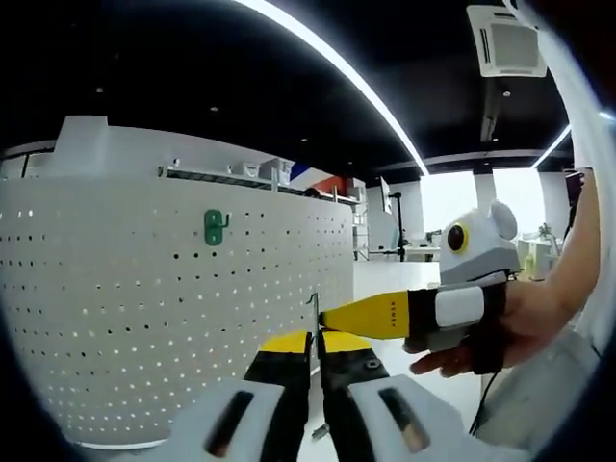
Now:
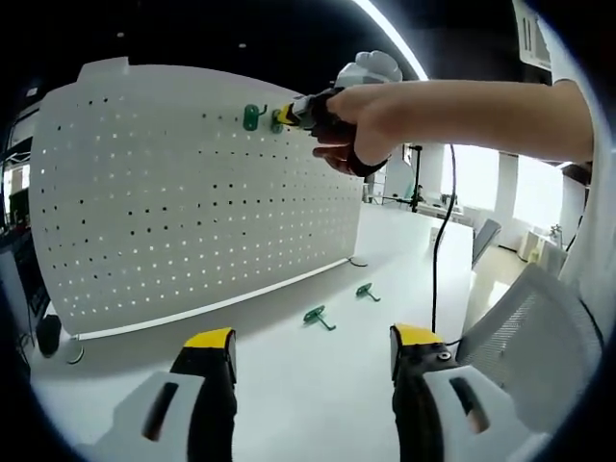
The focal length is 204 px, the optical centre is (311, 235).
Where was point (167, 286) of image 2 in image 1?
[159, 416]
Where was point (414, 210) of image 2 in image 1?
[402, 258]
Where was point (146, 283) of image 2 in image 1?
[137, 414]
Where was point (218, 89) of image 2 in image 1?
[167, 193]
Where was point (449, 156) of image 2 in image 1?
[426, 193]
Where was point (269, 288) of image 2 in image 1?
hidden
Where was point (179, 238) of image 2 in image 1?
[159, 376]
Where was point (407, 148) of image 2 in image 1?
[387, 198]
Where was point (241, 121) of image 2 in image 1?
[202, 235]
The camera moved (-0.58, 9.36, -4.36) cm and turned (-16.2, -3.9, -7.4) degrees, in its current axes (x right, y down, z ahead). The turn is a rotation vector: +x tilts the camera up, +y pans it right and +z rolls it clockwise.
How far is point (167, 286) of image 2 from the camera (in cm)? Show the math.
Match in image 1: (159, 416)
Lens distortion: too large to triangulate
Estimated depth ≈ 24.3 cm
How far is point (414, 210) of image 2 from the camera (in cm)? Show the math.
Match in image 1: (402, 258)
Lens distortion: too large to triangulate
Estimated depth ≈ 220.2 cm
